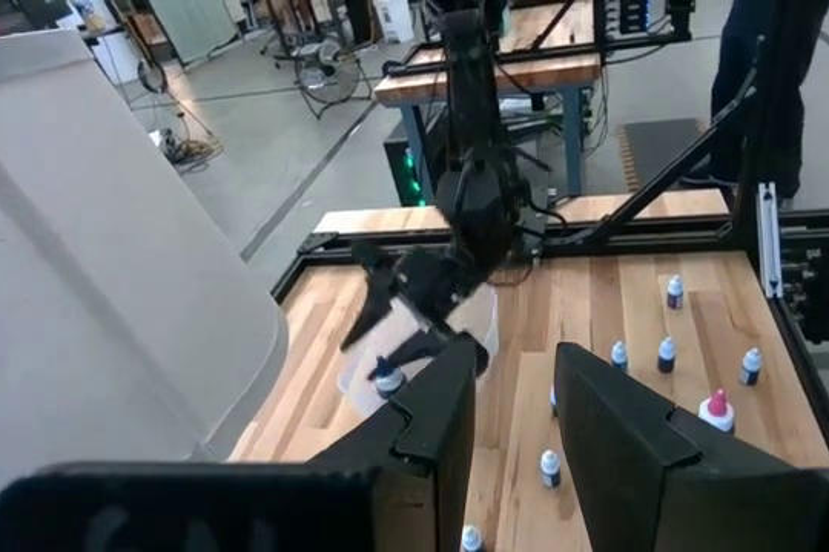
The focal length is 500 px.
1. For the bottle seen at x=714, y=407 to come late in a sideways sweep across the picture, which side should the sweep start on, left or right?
left
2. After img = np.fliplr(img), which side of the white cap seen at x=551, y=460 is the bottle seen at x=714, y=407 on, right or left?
left
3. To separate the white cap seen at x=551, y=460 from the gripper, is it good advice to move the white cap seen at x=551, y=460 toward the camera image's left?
no
